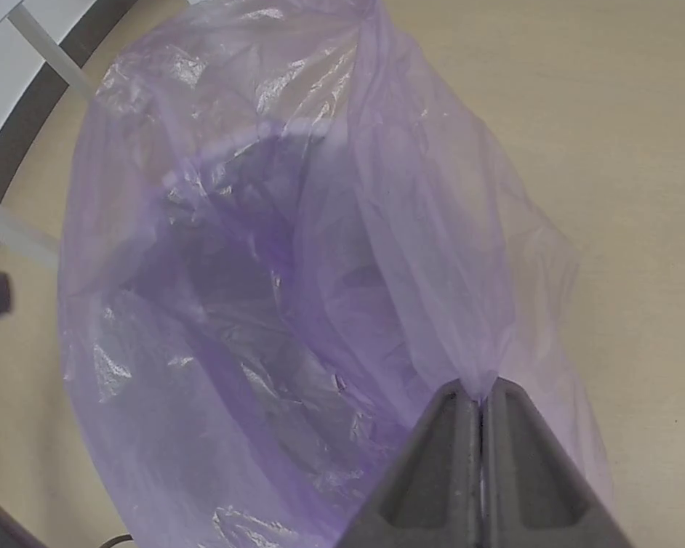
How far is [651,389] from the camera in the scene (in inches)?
11.14

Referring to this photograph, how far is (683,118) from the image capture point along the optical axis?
31.8 cm

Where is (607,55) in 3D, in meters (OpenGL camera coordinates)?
(0.365, 0.307, -0.381)

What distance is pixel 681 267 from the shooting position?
0.958 ft

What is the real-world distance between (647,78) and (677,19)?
180 millimetres

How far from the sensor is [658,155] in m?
0.325

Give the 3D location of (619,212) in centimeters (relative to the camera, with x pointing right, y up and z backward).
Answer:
(29.9, 5.7, -33.2)

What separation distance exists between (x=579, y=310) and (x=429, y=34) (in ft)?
1.537

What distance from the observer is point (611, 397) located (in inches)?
11.76

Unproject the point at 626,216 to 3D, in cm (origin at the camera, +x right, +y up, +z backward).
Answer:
(30.6, 5.2, -32.9)

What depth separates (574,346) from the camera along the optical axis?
0.325 metres

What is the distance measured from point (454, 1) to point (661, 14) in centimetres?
36.8

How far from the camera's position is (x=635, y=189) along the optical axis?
329mm

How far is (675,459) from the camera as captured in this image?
25.8 centimetres

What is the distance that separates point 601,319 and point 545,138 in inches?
9.03

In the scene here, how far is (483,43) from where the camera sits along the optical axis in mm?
463

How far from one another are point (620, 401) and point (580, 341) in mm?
73
